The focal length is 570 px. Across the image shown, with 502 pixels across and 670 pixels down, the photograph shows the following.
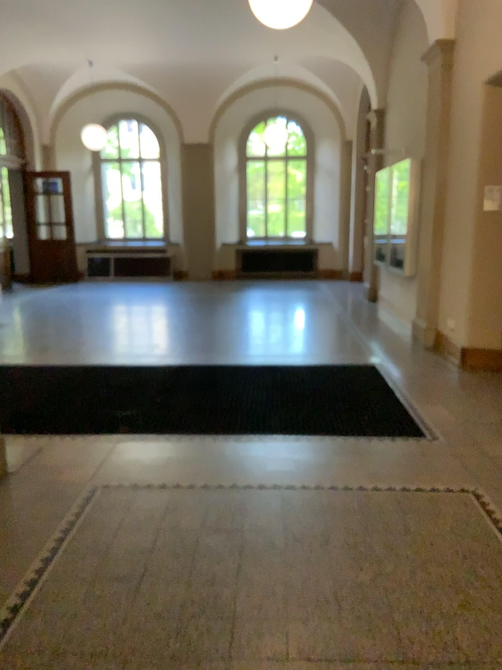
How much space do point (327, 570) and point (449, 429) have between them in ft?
6.28

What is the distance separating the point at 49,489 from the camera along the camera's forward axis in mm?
3141

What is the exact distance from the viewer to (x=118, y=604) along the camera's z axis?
2203mm

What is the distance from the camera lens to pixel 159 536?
2666 mm

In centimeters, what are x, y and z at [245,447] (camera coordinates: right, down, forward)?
(-3, 78, 368)

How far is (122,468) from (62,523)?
641 millimetres

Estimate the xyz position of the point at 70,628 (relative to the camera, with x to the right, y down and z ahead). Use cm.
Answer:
(-66, 110, 208)

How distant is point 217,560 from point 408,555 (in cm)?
84

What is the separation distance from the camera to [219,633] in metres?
2.05

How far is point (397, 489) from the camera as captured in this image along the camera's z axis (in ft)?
10.2

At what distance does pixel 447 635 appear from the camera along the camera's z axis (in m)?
2.02

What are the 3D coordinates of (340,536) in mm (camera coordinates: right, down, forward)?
(420, 975, 2654)

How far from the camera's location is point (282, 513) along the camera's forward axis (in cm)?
287

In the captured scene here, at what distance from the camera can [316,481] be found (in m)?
3.20

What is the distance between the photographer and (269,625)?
6.85 feet
